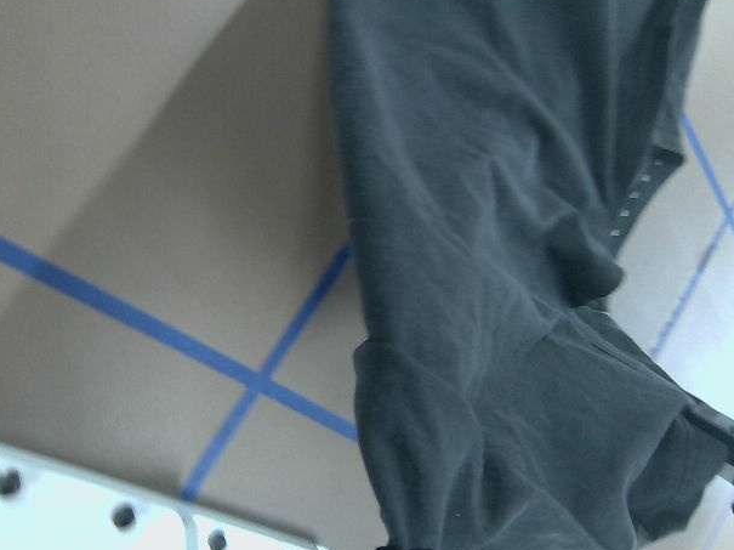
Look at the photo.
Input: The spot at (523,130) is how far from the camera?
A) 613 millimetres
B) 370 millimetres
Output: B
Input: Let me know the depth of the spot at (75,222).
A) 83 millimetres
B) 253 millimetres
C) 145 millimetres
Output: B
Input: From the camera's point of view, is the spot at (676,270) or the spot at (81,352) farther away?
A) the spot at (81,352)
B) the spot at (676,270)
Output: B
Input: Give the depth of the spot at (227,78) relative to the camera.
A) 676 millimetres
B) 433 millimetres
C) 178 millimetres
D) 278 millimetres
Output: D
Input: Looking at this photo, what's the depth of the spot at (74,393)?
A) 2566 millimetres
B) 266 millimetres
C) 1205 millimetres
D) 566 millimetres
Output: B
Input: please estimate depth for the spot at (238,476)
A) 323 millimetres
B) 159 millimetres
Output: A
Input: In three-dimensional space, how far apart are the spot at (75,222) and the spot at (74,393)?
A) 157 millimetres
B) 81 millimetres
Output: B
